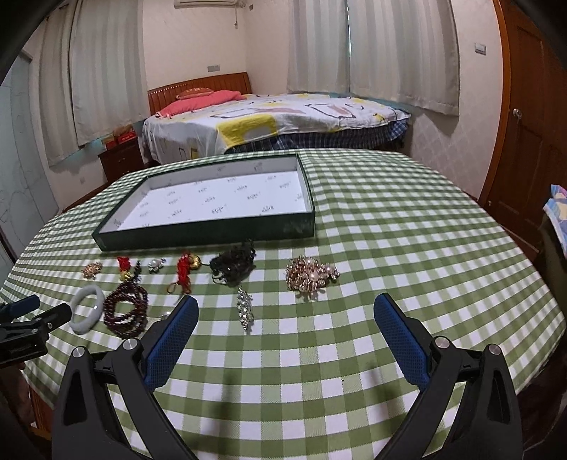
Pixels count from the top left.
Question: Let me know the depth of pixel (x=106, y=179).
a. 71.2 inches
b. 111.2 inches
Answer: a.

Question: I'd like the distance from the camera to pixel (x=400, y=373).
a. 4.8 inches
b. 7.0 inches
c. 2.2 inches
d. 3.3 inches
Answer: a.

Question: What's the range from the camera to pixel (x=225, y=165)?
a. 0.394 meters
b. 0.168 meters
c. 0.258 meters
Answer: a.

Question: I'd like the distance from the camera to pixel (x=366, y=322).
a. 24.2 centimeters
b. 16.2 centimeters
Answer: b.

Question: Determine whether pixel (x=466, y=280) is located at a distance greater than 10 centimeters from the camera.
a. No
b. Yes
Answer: b.

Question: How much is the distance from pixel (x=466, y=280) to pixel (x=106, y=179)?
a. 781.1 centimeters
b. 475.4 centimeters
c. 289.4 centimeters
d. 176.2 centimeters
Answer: c.

